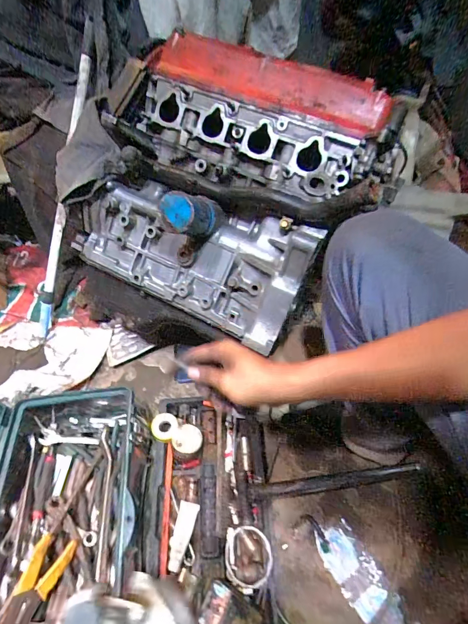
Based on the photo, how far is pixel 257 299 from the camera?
0.593 meters

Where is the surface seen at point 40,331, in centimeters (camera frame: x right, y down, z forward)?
(-50.5, 5.2, 89.7)

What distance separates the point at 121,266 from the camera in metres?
0.689

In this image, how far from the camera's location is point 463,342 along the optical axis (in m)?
0.354

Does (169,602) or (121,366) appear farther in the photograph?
(121,366)

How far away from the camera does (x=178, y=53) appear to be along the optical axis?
23.48 inches

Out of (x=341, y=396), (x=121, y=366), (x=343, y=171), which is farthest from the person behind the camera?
(x=121, y=366)

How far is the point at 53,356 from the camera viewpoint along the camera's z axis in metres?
0.857

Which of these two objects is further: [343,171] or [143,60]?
[143,60]

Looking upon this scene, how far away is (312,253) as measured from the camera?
0.522 meters

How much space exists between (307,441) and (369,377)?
39.6 cm

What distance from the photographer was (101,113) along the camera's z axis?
58.7 cm

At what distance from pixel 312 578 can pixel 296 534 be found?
71 mm

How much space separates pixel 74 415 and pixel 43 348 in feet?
0.770

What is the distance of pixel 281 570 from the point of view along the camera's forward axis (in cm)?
60.0

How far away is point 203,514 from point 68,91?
36.63 inches

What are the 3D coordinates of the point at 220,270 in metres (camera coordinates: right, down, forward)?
(-0.025, -0.076, 0.637)

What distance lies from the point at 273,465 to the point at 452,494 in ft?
1.079

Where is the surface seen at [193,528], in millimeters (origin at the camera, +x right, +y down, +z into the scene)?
(-71, 385, 610)

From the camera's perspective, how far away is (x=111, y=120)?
59.6 cm

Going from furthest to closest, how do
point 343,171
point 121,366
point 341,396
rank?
point 121,366 > point 343,171 > point 341,396

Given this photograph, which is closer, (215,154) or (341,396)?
(341,396)

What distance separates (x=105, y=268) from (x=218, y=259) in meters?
0.243
